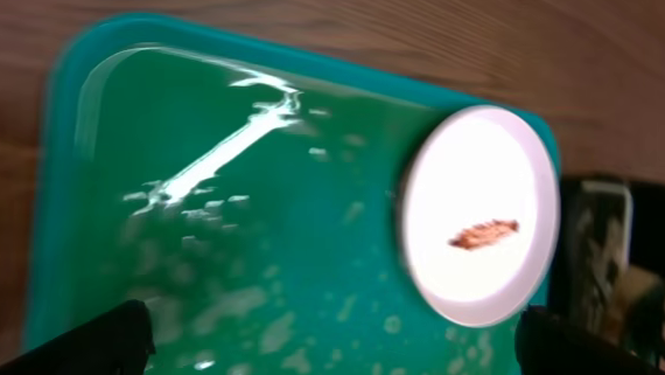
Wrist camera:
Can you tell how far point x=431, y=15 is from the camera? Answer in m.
Estimated at 0.315 m.
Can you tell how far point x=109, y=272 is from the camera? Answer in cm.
Approximately 21.2 cm.
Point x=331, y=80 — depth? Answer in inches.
Roughly 10.6 in.
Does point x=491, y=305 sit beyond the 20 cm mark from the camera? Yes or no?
yes
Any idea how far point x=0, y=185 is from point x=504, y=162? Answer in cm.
It comes to 36.5 cm.
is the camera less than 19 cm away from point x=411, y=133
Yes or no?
no
